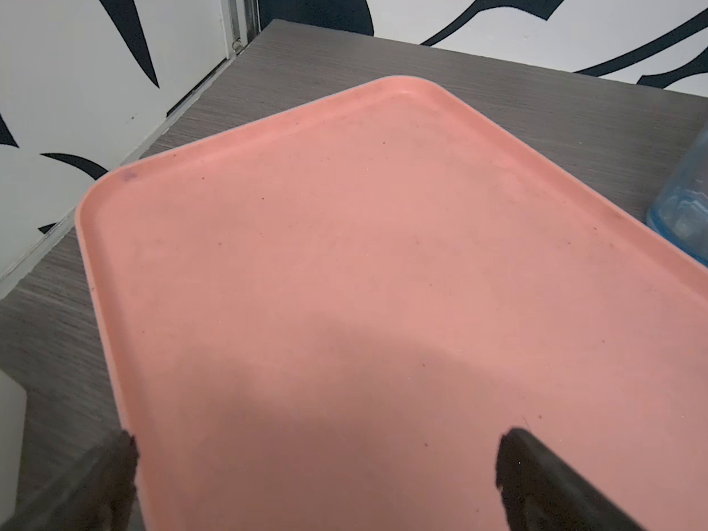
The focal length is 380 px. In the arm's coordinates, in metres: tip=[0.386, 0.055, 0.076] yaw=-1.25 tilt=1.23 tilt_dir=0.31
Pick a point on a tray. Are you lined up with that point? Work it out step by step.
Tray: pixel (344, 235)
Where the gripper would land if it went straight down: (306, 511)
Error right in the image ≈ 0.022 m
Error up in the image ≈ 0.126 m
Image right, in the arm's axes = (cos(yaw), sin(yaw)) = (cos(-1.25), sin(-1.25)) = (0.315, -0.949)
Image up, in the arm's axes = (-sin(yaw), cos(yaw)) = (0.949, 0.315)
Move = error right × image right + error up × image up = 0.022 × (0.315, -0.949) + 0.126 × (0.949, 0.315) = (0.127, 0.019) m
Goal = tip + move = (0.386, 0.055) + (0.127, 0.019) = (0.513, 0.074) m
Distance to move = √(0.127² + 0.019²) = 0.128 m
Lined up (within 0.02 m)? 0.128 ≥ 0.02, so no
